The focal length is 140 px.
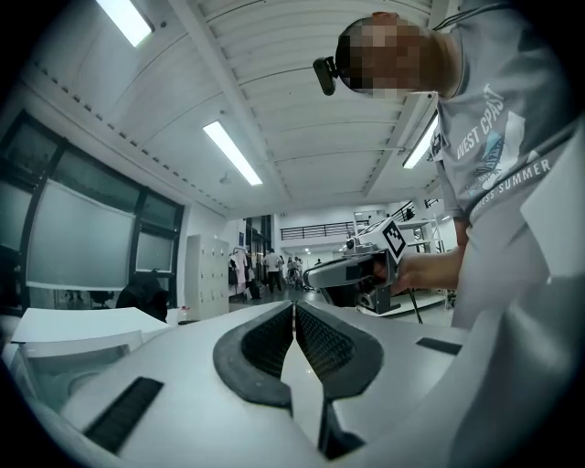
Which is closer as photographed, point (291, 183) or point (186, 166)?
point (186, 166)

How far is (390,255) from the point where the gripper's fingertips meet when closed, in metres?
0.167

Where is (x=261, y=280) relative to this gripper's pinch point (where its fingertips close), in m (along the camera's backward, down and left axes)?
(-4.494, 1.585, 1.110)

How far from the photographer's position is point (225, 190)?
293.7 centimetres

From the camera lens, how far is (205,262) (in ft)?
7.833

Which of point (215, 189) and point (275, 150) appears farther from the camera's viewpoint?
point (215, 189)

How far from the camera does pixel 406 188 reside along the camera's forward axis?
2.978 m

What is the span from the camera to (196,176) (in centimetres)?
231.4

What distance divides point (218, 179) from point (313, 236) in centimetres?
342.9

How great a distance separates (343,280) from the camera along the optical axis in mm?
184

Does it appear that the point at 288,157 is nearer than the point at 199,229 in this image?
Yes

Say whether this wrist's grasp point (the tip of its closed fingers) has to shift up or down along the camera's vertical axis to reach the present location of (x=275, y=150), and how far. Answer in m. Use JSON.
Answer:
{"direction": "up", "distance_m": 1.353}

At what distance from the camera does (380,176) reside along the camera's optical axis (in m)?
2.319

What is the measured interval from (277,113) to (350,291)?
6.394 feet

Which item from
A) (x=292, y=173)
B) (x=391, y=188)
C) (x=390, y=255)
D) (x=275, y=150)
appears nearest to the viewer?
(x=390, y=255)

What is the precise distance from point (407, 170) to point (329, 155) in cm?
181.7

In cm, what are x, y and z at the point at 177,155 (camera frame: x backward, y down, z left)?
(-170.2, -128.2, 191.0)

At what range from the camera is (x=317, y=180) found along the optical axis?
280.2 centimetres

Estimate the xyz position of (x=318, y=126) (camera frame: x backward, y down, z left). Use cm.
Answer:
(-155.7, -142.6, -33.4)

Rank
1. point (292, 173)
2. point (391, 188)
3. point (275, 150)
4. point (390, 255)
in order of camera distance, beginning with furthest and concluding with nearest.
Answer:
point (391, 188) → point (292, 173) → point (275, 150) → point (390, 255)

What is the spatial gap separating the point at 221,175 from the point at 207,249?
1505 mm

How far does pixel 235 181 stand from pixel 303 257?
11.994 ft

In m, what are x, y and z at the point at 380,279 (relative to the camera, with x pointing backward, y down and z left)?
(-0.195, 0.074, -0.140)

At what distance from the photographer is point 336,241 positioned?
4.652 meters

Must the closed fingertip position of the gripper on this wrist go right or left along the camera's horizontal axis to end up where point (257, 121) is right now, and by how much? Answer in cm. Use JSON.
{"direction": "left", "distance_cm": 46.4}

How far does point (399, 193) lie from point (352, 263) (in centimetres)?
404.1

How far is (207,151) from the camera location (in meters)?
1.770
